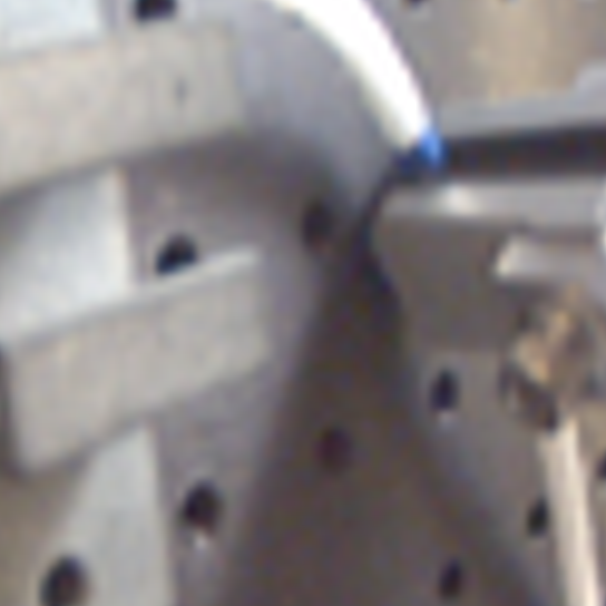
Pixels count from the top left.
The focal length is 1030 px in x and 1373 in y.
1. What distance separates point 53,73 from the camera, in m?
0.084 m
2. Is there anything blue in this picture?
Yes, a small blue spot.
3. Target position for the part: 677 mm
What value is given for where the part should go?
The part should go at 677 mm.
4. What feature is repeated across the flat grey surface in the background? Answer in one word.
Holes
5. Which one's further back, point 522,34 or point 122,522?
Point 522,34
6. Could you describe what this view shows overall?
This is a blurry close-up of a grey surface dotted with dark round holes. Pale grey bar-like pieces sit on the left, while a curved white piece with a blue tip reaches in from the top. On the right there are more grey parts, along with a brownish metallic piece and a pale rod.
